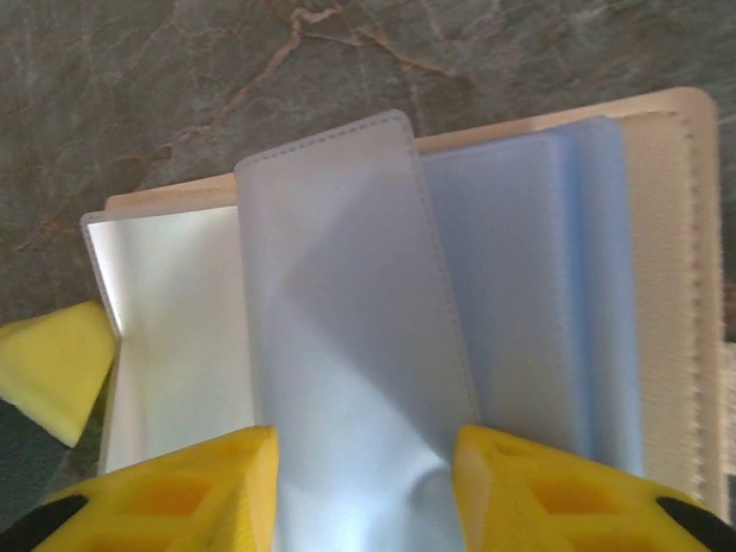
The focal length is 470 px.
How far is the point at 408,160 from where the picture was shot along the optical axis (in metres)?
0.097

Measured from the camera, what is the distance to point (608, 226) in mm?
78

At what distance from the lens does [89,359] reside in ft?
0.439

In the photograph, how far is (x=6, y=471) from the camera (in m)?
0.115

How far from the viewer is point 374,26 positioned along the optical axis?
105 mm

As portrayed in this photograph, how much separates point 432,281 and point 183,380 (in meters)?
0.084

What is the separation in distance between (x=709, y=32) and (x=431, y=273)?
62 mm

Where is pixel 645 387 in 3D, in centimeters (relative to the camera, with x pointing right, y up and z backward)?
(4.9, -2.0, -8.2)

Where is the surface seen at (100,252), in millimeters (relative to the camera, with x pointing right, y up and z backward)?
(-84, 7, -145)

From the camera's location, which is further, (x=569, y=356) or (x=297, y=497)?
(x=297, y=497)

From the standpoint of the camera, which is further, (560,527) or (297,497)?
(297,497)

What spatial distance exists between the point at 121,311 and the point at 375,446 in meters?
0.093

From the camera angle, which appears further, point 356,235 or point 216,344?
point 216,344

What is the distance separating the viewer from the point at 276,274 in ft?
0.375

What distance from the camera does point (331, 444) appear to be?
0.109 meters

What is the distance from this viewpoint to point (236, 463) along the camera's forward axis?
0.244 feet
